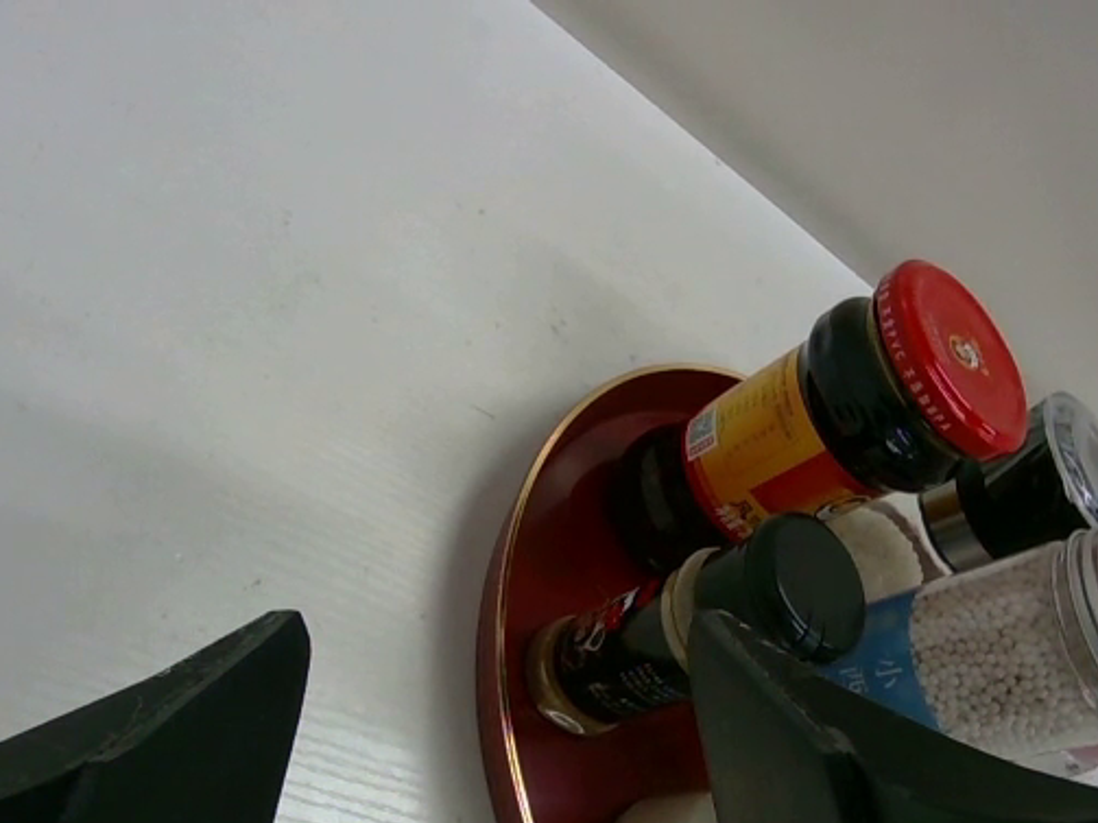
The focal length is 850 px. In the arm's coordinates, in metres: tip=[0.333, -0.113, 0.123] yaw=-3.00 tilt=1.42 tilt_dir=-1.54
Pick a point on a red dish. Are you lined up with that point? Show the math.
Red dish: pixel (559, 786)
Going straight down, the gripper lands at: (257, 759)
Error right in the image ~ 0.100 m
Error up in the image ~ 0.005 m, after correcting for the viewing angle (in raw pixels, the point is below the landing spot)
Image right, in the arm's axes = (cos(yaw), sin(yaw)) = (cos(-3.00), sin(-3.00)) = (-0.990, -0.141)
Image up, in the arm's axes = (-sin(yaw), cos(yaw)) = (0.141, -0.990)
Move = error right * image right + error up * image up = 0.100 * (-0.990, -0.141) + 0.005 * (0.141, -0.990) = (-0.098, -0.019) m
Goal = tip + move = (0.333, -0.113) + (-0.098, -0.019) = (0.235, -0.132) m
Distance to move = sqrt((-0.098)**2 + (-0.019)**2) = 0.100 m
Lined up (within 0.02 m)? 0.100 >= 0.02, so no
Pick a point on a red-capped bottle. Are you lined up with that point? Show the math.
Red-capped bottle: pixel (898, 391)
Going straight down, the gripper lands at: (257, 759)
Error right in the image ~ 0.120 m
Error up in the image ~ 0.094 m
Image right, in the arm's axes = (cos(yaw), sin(yaw)) = (cos(-3.00), sin(-3.00)) = (-0.990, -0.141)
Image up, in the arm's axes = (-sin(yaw), cos(yaw)) = (0.141, -0.990)
Move = error right * image right + error up * image up = 0.120 * (-0.990, -0.141) + 0.094 * (0.141, -0.990) = (-0.106, -0.110) m
Goal = tip + move = (0.333, -0.113) + (-0.106, -0.110) = (0.227, -0.223) m
Distance to move = sqrt((-0.106)**2 + (-0.110)**2) = 0.153 m
Lined up (within 0.02 m)? 0.153 >= 0.02, so no
